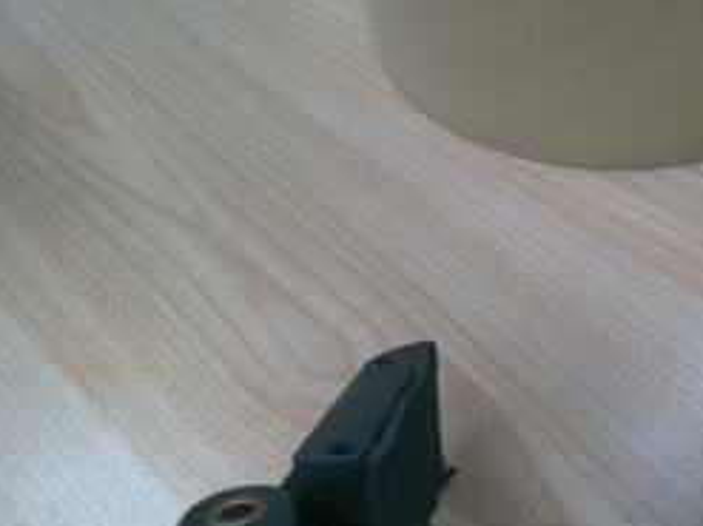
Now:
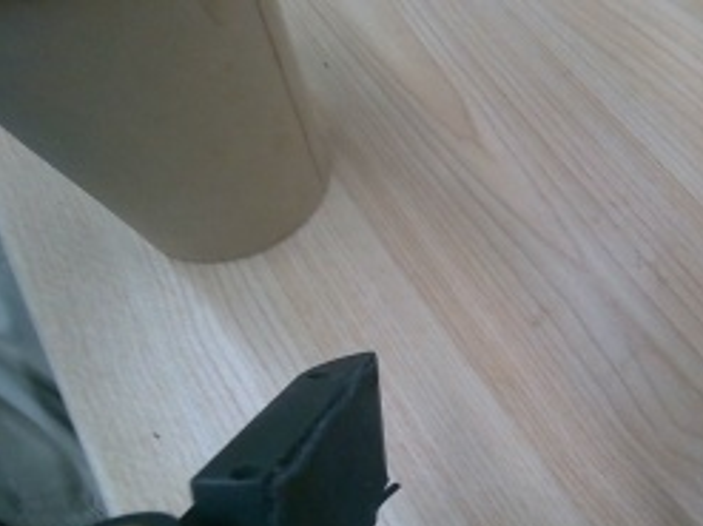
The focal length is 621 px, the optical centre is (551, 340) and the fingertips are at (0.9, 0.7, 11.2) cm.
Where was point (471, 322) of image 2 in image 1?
[57, 311]
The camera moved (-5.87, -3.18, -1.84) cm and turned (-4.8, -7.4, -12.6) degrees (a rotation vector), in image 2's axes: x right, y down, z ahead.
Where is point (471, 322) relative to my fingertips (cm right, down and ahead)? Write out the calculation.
Same point in image 1: (57, 311)
Lens distortion: small
Without the rotation = (57, 311) rotated by (4.8, 7.4, 12.6) degrees = (192, 172)
Parallax in x = 192 − 471 = -279 px
Pixels from centre = 192 − 551 = -359 px
Depth = (focal length × move right − pixels from centre × move ahead) ÷ parallax = (621 × (-5.87) − (-359) × (-1.84)) ÷ (-279) = (-3645.27 − 660.56) ÷ (-279) = -4305.83 ÷ (-279) = 15.4 cm
Right of the camera = (x − centre x) × depth ÷ focal length = (471 − 551) × 15.4 ÷ 621 = -2.0 cm
Down from the camera = (y − centre y) × depth ÷ focal length = (322 − 340) × 15.4 ÷ 621 = -0.4 cm
Offset = (right, down, depth) − fingertips = (-2.0, -0.4, 15.4) − (0.9, 0.7, 11.2) = (-2.9, -1.1, 4.2) cm
Between the fingers? no
